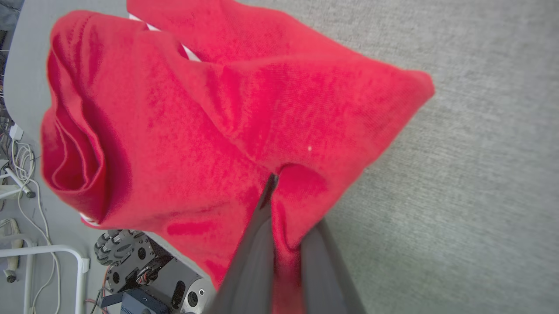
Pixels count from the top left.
Between point (74,26) and point (471,253), the one that lies farther from the camera is point (74,26).
Between point (343,222) and point (187,231), the one that lies farther from the camera is point (187,231).
Between point (122,144) and point (502,15), the one that lies farther from the camera is point (122,144).
Point (460,66) lies at roughly 9.0 centimetres from the camera.
As the crow flies, point (460,66) to point (502,15) is 2.7 centimetres.
Taking depth into account, point (343,222) and point (74,26) are 23.1 centimetres apart.
